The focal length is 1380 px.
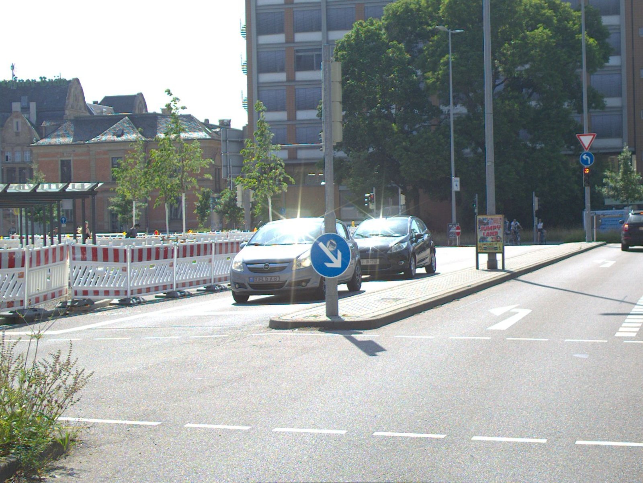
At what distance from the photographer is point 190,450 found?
8.96 meters

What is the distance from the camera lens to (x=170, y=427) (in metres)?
9.94

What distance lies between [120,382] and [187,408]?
5.64 feet

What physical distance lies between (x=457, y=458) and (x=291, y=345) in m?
7.32

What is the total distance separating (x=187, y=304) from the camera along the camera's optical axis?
24469 mm

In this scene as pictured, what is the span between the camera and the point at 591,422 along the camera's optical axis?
1009 cm

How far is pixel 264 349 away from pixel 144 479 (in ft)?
24.7

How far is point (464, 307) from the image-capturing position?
71.1 feet

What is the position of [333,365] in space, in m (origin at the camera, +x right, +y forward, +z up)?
(0.12, 14.02, -1.25)

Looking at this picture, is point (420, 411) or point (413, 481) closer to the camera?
point (413, 481)

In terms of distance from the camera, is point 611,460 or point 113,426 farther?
point 113,426

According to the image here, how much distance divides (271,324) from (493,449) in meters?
10.4

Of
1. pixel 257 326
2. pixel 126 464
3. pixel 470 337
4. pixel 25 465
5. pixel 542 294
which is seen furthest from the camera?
pixel 542 294

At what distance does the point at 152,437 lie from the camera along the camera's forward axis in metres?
9.48

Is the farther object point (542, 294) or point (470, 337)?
point (542, 294)

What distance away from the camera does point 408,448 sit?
9022mm

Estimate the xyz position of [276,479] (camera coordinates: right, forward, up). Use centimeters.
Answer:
(-26, 802, -138)

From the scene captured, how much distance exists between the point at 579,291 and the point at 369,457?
17593 millimetres

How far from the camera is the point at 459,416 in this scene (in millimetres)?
10362

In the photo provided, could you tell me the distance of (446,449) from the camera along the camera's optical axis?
29.4 ft

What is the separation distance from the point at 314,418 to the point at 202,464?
2.00 metres

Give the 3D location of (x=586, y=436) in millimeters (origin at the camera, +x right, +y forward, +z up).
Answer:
(1823, 9475, -1336)

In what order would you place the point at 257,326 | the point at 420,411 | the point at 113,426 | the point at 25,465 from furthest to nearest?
the point at 257,326 → the point at 420,411 → the point at 113,426 → the point at 25,465
